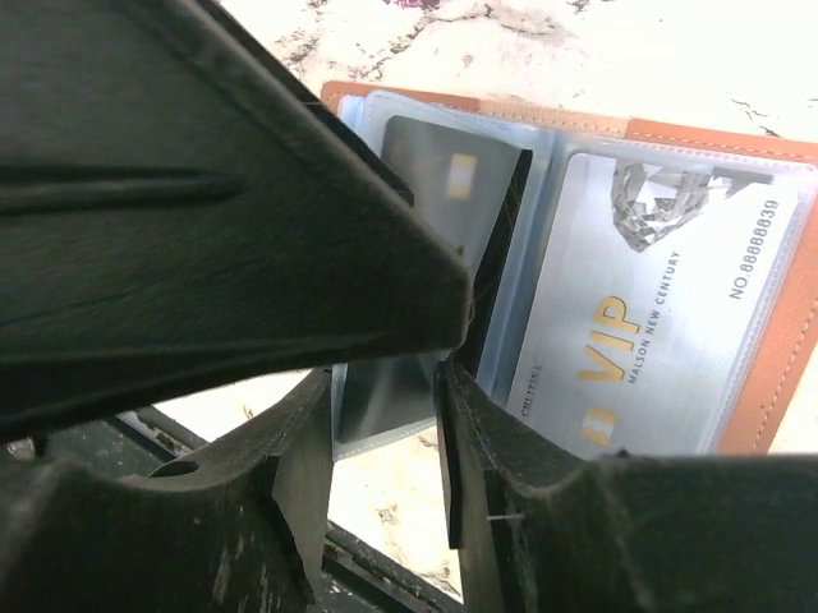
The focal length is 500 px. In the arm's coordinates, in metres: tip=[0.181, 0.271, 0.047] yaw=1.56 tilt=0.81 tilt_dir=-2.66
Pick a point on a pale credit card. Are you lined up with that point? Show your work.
Pale credit card: pixel (657, 277)
Spot straight below the gripper: (393, 375)
Error right in the picture ~ 0.069 m
Error up in the picture ~ 0.029 m
Picture right, in the arm's axes = (cos(yaw), sin(yaw)) = (cos(1.56), sin(1.56)) = (0.011, 1.000)
Picture up, in the arm's axes = (-sin(yaw), cos(yaw)) = (-1.000, 0.011)
Move = error right * picture right + error up * picture up = 0.069 * (0.011, 1.000) + 0.029 * (-1.000, 0.011) = (-0.028, 0.069) m
Goal = tip + move = (0.181, 0.271) + (-0.028, 0.069) = (0.153, 0.340) m
Distance to move = sqrt((-0.028)**2 + 0.069**2) = 0.074 m
Lined up (within 0.02 m)? 0.074 >= 0.02, so no
